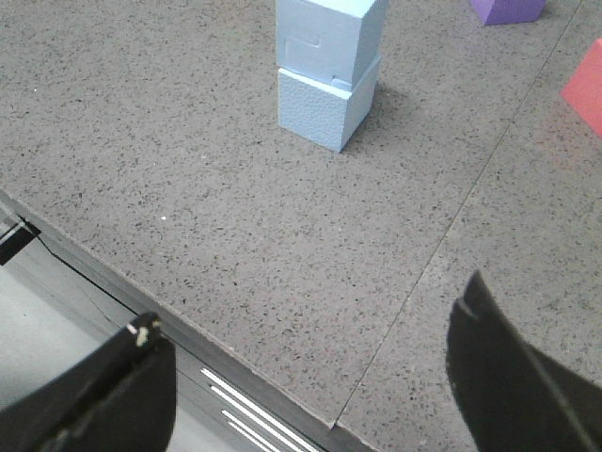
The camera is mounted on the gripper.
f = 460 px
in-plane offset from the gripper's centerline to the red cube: right by 24.4 centimeters, up by 2.8 centimeters
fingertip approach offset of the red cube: 32.6 centimeters
